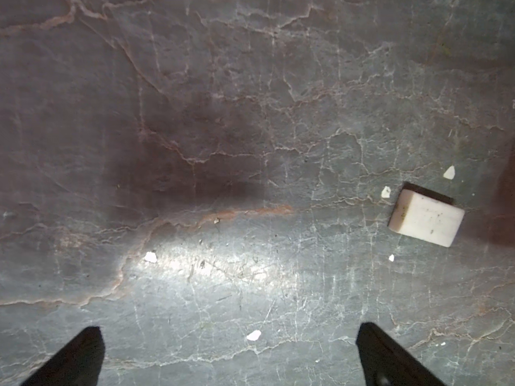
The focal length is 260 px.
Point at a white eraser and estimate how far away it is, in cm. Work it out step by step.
Pixel: (427, 219)
Opposite edges: (419, 238), (433, 199)
Size in the image = √((433 - 419)² + (238 - 199)²) = 41 px
True size ≈ 2.4 cm
Depth = focal length · true size / size in the image = 260 · 2.4 / 41 = 15.2 cm
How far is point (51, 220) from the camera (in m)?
0.122
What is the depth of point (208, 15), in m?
0.119
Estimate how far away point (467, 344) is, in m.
0.209
